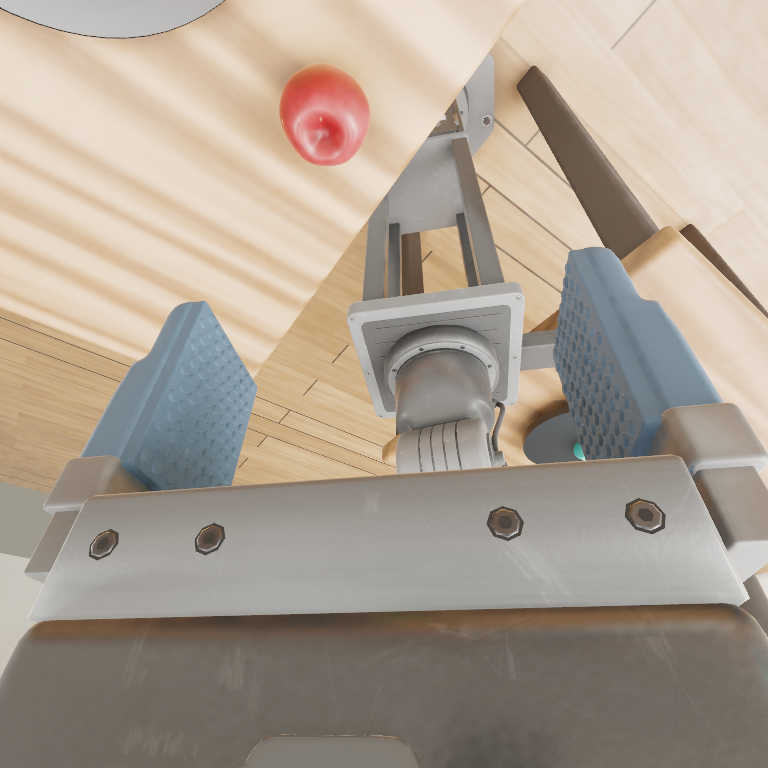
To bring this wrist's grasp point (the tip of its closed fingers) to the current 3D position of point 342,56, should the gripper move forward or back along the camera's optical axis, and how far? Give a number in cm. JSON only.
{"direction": "forward", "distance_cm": 18.2}

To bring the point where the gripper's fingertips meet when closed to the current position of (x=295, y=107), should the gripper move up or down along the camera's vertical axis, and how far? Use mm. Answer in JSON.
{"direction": "up", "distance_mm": 159}

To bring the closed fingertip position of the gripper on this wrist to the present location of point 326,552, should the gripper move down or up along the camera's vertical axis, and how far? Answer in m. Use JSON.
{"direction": "down", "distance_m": 0.039}

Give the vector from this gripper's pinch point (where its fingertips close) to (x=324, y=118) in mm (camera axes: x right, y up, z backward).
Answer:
(-39, 154, -157)

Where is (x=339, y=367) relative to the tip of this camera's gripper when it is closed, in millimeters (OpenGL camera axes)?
(-187, 53, -1744)

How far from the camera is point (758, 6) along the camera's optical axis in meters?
0.982

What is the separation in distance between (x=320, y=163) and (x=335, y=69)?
0.185 ft

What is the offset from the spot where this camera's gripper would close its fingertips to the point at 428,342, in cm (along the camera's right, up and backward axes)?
(4.6, 2.8, -34.8)

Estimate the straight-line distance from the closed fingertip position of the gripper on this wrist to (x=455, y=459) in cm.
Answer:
29.2

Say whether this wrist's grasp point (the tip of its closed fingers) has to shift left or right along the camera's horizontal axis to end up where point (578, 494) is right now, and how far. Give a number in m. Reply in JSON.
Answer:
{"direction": "right", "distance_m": 0.025}

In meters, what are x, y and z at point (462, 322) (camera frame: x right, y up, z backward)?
(0.085, 0.066, -0.485)

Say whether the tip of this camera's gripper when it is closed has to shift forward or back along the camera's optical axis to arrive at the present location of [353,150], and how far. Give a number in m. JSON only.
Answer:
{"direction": "forward", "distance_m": 0.170}

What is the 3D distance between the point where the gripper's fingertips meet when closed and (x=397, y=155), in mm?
286

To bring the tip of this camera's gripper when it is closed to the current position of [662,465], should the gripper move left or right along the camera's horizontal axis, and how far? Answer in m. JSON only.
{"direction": "right", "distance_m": 0.037}

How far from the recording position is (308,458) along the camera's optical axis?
7.939ft

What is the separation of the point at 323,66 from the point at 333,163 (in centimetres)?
5.7

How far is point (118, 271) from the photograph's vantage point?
0.450 m

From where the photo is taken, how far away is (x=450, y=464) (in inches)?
15.88

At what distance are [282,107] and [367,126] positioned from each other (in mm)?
56

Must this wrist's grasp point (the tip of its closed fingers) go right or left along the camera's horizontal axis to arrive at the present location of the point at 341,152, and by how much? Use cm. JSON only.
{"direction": "left", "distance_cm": 3.0}
